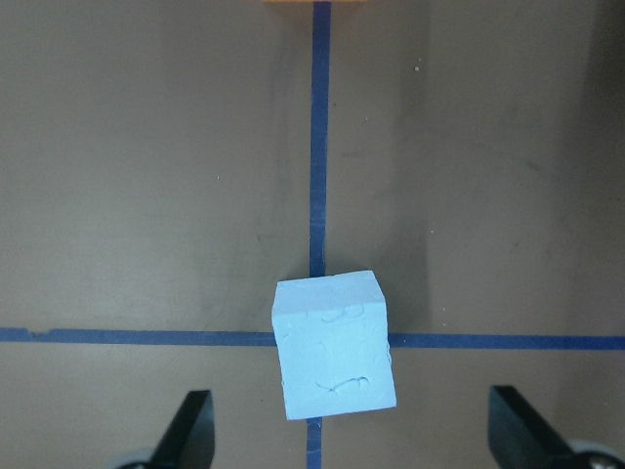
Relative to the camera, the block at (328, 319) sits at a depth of 23 cm.
